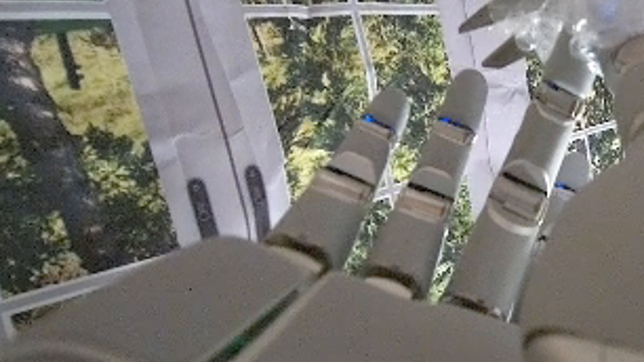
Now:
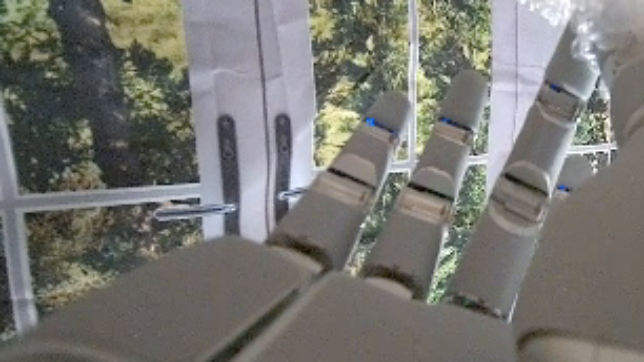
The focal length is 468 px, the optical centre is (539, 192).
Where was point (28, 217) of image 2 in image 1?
[15, 319]
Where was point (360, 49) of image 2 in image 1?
[317, 87]
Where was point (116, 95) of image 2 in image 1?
[82, 182]
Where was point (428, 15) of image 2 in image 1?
[378, 41]
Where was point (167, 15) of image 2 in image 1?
[118, 94]
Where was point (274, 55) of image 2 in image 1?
[232, 111]
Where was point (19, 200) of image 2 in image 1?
[4, 304]
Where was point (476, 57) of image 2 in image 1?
[435, 72]
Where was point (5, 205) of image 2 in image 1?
out of view
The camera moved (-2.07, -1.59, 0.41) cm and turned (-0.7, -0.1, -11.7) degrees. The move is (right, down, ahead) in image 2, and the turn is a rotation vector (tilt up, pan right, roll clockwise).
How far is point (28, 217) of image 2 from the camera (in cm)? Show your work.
Same point in image 1: (15, 319)
Lens distortion: small, but non-square pixels can throw off triangulation
Depth ≈ 35.4 cm
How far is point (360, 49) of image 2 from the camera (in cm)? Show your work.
Same point in image 1: (317, 87)
Lens distortion: small, but non-square pixels can throw off triangulation
Depth ≈ 50.0 cm
